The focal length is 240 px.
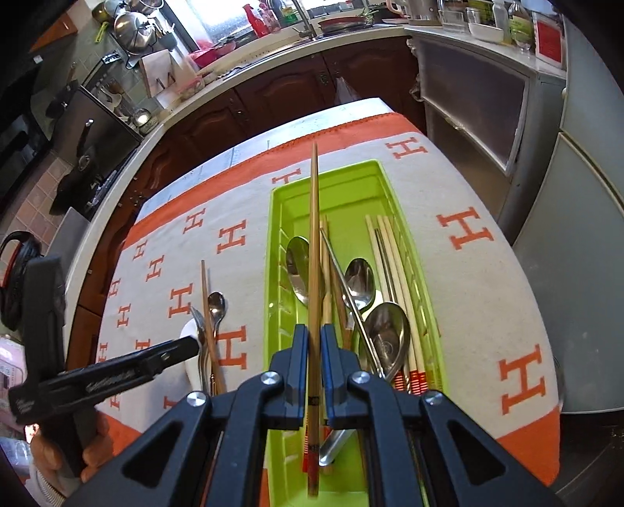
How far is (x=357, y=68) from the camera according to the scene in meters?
0.672

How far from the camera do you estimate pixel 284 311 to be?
19.6 cm

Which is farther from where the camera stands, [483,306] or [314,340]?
[483,306]

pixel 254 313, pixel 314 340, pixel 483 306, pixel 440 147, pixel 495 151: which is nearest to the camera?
pixel 314 340

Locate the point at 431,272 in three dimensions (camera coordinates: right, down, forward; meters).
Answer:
(0.104, 0.003, 0.191)

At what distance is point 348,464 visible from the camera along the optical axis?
0.136m

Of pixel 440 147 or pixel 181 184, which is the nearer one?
pixel 181 184

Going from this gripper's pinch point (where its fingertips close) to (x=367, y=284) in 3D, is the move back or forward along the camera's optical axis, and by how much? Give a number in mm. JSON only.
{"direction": "forward", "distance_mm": 63}

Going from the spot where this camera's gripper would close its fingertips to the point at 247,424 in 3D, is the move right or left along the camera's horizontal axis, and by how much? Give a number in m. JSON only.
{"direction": "left", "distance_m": 0.020}

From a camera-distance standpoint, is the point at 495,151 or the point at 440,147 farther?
the point at 440,147

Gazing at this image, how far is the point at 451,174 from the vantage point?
0.232m

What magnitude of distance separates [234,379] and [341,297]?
13.1 cm

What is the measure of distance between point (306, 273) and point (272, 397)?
0.133 m

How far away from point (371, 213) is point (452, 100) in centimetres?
71.0

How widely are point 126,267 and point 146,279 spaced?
12.9 centimetres

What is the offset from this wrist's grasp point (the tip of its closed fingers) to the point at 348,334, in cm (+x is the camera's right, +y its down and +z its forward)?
(2.7, 1.4, 4.8)

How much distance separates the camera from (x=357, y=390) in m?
0.072

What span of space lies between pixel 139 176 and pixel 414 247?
34.05 inches

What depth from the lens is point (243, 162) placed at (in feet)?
1.311

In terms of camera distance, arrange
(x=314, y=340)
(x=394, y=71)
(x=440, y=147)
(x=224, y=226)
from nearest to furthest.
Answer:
(x=314, y=340), (x=224, y=226), (x=394, y=71), (x=440, y=147)

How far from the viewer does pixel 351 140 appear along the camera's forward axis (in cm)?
32.2

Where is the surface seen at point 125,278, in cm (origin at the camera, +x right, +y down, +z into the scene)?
(-38.5, 2.0, 38.1)

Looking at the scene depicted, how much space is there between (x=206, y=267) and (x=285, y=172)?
178 mm

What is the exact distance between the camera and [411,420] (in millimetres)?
60

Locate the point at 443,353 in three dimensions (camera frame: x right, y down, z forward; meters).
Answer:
(0.101, 0.066, 0.156)

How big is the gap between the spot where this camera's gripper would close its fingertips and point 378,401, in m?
0.068

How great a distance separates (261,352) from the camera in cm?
21.0
